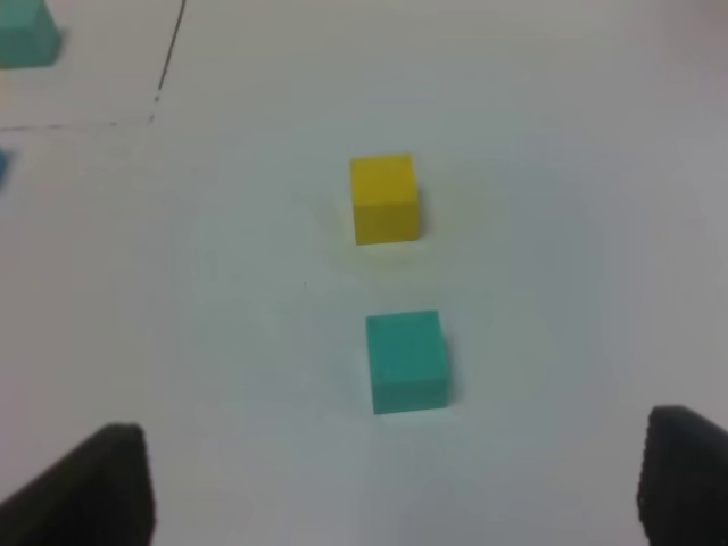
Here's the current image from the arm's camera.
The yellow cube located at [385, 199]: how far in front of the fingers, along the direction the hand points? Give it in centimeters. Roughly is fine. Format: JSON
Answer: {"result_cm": 30}
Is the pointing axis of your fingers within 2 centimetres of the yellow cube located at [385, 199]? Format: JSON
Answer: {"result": false}
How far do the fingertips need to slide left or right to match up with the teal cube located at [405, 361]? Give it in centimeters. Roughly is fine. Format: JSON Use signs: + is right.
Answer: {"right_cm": 2}
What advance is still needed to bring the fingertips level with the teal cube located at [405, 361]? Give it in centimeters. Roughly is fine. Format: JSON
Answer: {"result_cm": 20}
